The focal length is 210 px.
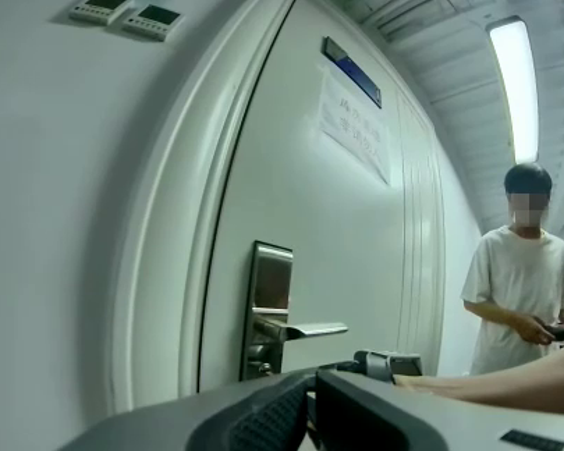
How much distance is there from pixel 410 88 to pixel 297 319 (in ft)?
4.386

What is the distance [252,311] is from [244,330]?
0.032 meters

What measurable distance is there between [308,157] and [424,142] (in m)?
0.852

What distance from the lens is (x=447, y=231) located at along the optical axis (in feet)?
2.977

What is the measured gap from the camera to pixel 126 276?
0.202 m

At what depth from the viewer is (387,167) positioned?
61.4 centimetres

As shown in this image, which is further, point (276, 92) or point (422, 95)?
point (422, 95)

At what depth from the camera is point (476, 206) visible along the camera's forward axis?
191.8 cm

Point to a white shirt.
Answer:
(524, 284)

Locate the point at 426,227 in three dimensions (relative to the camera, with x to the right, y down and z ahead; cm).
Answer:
(58.1, -1.3, 74.2)

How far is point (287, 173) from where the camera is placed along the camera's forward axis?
1.265ft

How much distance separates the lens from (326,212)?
42.2cm

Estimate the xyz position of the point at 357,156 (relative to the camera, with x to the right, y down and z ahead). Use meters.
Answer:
(0.187, -0.183, 0.523)

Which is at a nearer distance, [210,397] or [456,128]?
[210,397]

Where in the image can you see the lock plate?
(270, 284)

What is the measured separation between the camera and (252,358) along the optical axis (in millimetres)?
269

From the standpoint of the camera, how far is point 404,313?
54.5 cm

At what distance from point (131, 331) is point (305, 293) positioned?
0.883 ft

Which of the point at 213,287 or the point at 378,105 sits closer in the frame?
the point at 213,287
